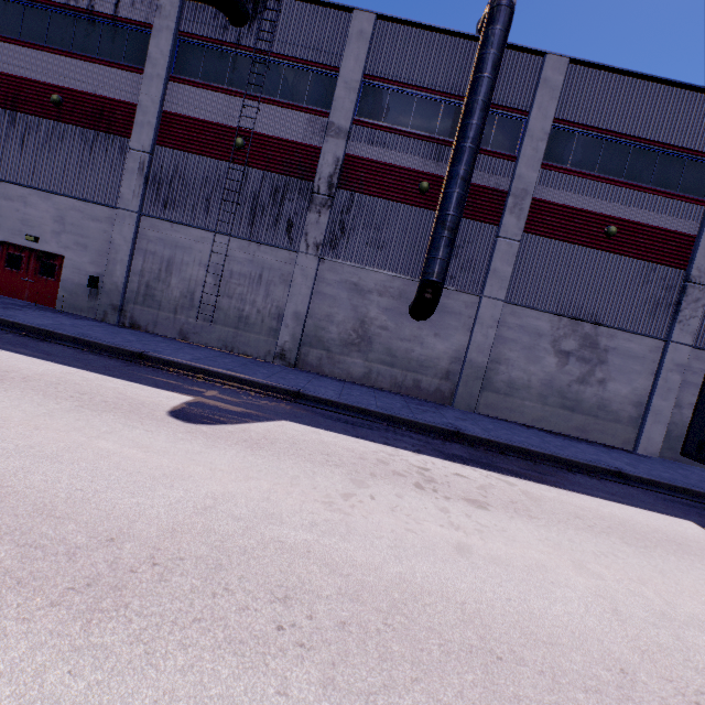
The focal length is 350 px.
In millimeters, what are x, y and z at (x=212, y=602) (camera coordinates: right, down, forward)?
(-1181, 2099, 2965)

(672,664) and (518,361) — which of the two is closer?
(672,664)

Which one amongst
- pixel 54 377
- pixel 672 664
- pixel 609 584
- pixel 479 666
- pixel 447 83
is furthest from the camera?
pixel 447 83

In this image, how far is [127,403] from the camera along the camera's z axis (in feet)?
23.1

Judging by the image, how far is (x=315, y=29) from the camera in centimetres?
1464

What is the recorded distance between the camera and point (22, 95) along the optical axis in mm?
15164

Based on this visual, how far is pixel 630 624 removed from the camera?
13.2 ft

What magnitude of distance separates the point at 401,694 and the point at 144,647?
1.87 m

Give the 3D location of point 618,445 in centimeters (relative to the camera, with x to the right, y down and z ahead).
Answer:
(1150, 402, 1524)

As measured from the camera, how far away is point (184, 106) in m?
15.0

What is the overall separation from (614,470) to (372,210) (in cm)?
1266

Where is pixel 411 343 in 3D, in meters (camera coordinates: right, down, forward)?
(2.55, -0.41, 15.27)

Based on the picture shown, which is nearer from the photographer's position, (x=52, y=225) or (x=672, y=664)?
(x=672, y=664)

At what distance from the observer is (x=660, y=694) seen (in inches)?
123

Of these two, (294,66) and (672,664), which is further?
(294,66)

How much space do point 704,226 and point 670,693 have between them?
18.1m

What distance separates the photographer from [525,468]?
938 cm

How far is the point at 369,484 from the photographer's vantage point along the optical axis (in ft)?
19.8

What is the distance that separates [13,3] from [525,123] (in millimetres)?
22343

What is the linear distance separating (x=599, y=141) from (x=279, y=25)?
14.2 metres

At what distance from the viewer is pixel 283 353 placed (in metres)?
15.2

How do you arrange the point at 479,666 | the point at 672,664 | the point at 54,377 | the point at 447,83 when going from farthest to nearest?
the point at 447,83 > the point at 54,377 > the point at 672,664 > the point at 479,666

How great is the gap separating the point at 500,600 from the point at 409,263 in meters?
13.0
